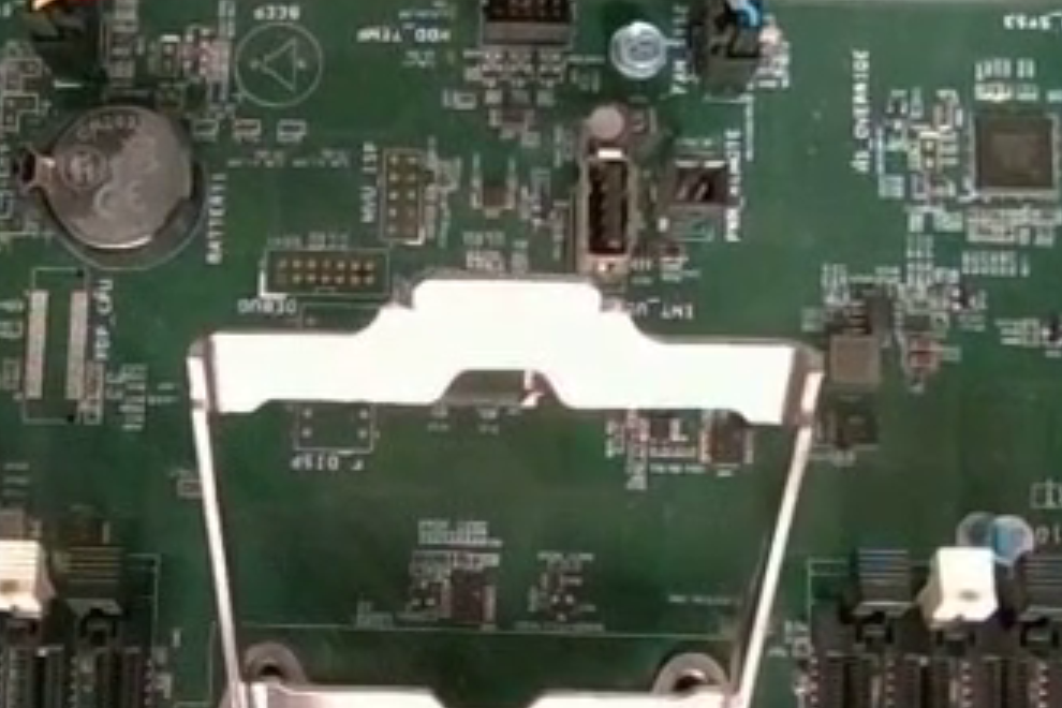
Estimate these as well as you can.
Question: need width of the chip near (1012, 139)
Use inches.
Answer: 0.4 inches

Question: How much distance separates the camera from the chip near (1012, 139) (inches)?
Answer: 6.9 inches

